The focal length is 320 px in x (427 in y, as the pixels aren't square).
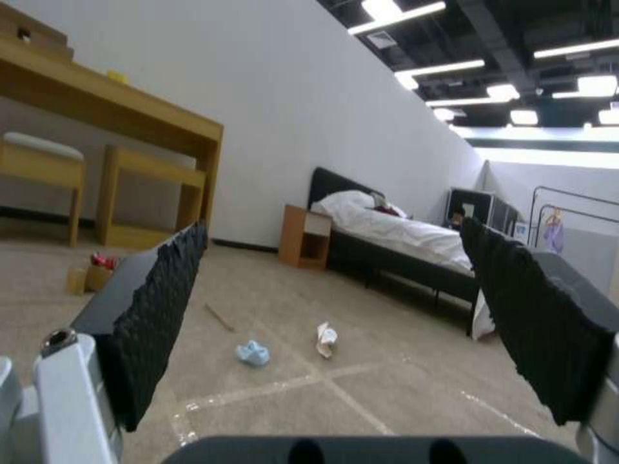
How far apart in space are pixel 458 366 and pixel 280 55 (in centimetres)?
260.8

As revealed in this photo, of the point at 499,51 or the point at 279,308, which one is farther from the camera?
the point at 499,51

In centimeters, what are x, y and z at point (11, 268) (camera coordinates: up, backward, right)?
(-12.0, -129.6, -124.5)

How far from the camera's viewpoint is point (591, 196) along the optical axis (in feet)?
16.75

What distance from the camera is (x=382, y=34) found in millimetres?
6397

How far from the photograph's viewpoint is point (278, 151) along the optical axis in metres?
3.24

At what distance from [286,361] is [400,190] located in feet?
12.87

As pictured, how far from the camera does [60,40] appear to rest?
5.721ft

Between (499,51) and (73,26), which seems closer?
(73,26)

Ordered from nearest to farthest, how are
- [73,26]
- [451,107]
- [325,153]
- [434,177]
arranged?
[73,26] → [325,153] → [434,177] → [451,107]

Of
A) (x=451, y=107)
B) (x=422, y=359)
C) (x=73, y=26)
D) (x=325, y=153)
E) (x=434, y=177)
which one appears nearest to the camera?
(x=422, y=359)

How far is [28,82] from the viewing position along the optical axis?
72.83 inches

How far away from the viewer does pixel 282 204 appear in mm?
3357

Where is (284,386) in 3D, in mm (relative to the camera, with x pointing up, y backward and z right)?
(-376, -1005, -85)

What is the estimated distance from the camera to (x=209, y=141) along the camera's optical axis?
238.5 cm

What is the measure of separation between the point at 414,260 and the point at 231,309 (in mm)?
1662

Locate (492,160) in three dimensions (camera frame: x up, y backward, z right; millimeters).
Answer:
(1107, -6616, 3862)

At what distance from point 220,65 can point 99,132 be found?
41.26 inches

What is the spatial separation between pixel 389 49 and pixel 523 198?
3.52 m

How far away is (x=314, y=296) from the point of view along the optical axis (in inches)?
85.32

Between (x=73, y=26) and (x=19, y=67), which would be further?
(x=73, y=26)

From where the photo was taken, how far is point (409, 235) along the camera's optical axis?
2.67 m

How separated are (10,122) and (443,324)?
120.43 inches
